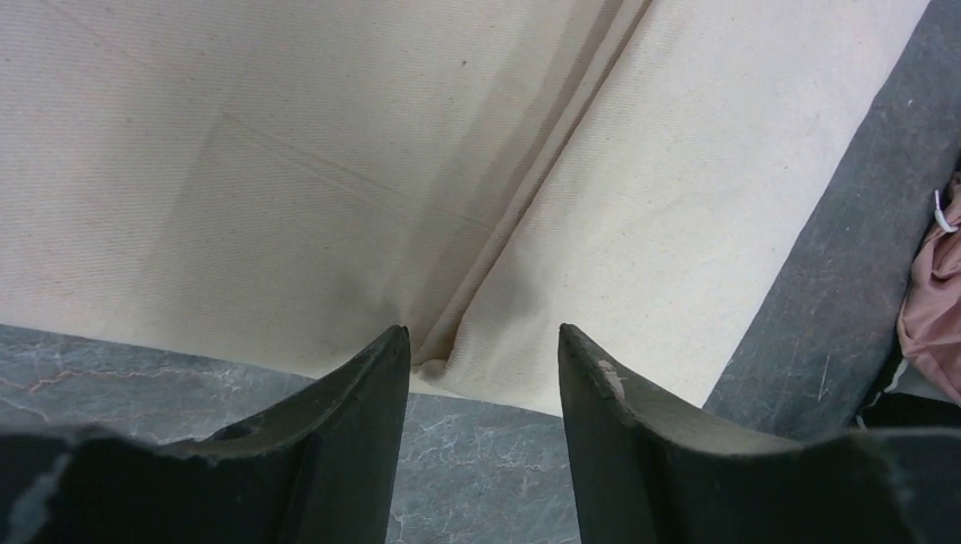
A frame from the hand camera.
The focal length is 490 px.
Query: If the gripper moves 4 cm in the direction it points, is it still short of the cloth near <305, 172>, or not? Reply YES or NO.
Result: NO
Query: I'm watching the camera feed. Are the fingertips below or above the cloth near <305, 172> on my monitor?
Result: below
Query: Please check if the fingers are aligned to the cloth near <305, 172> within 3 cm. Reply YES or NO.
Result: NO
